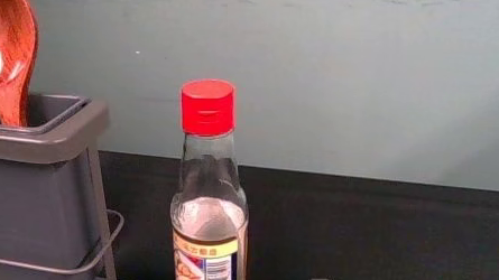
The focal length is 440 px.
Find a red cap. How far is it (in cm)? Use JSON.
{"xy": [208, 99], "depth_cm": 24.1}
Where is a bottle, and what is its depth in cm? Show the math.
Pixel: (208, 210)
Edge pixels: (171, 207), (246, 207)
Size in pixels = 246 − 171 = 75 px
Real size ≈ 4.4 cm
Distance = focal length × real size ÷ size in pixels = 440 × 4.4 ÷ 75 = 25.8 cm
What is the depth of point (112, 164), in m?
0.521
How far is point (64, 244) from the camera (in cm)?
24.1
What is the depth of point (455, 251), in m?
0.363
